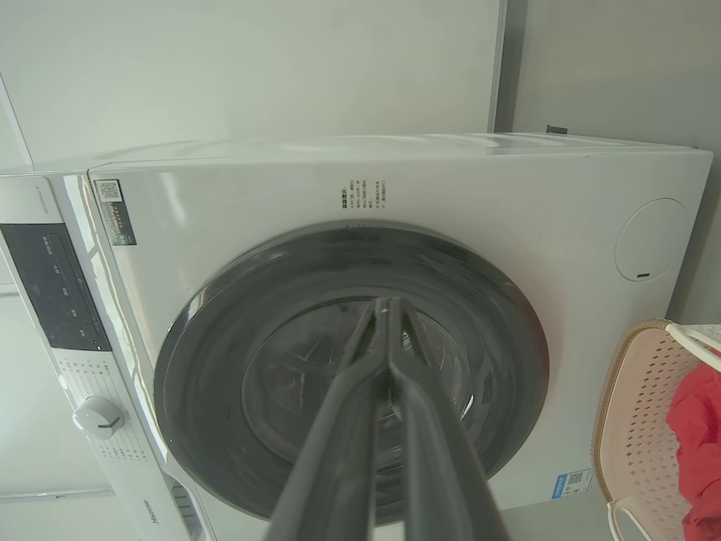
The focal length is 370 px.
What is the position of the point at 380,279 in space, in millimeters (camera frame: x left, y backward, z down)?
(-22, -413, 10)

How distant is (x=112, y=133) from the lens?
98.9 cm

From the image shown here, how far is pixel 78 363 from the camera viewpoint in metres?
0.50

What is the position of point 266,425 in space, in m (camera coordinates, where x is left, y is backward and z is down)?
(0.129, -0.514, 0.214)

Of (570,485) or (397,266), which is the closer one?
(397,266)

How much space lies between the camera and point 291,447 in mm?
532

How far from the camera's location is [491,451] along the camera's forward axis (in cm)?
49.4

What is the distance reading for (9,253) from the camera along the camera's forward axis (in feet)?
1.52

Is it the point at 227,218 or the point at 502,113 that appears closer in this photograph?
the point at 227,218

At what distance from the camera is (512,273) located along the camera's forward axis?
44.2cm

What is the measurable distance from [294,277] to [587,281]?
1.199ft

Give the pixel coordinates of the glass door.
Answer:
[285, 323]

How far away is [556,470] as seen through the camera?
0.56 m

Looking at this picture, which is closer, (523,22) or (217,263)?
(217,263)

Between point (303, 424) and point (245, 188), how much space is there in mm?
336

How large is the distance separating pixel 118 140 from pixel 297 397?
2.763 ft

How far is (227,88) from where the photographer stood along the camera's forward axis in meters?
0.96

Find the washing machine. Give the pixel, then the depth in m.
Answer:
[451, 188], 0.408 m

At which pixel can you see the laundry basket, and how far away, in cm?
[630, 406], 42.8 cm

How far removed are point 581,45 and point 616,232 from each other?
50.9cm
